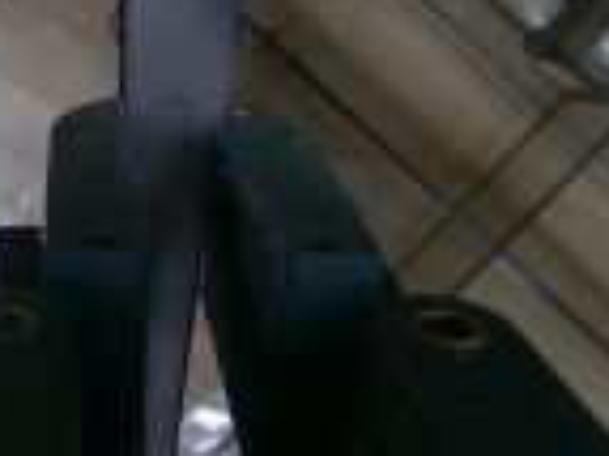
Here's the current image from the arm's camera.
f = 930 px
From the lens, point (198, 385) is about 0.147 m away.
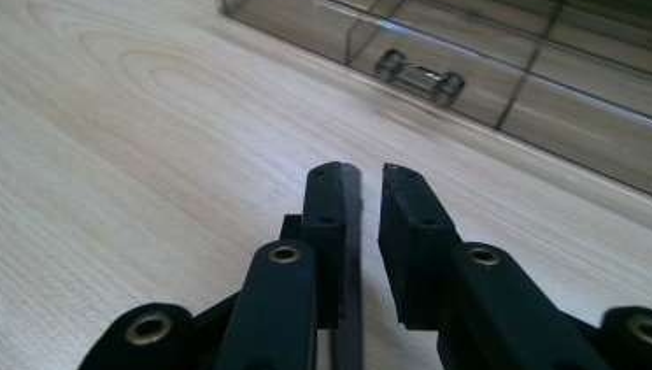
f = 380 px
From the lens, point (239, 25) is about 0.194 m away.
